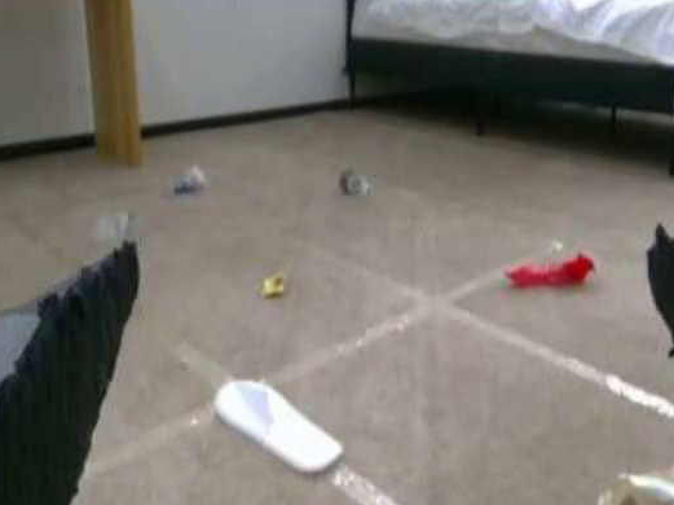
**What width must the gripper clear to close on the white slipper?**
0.083 m

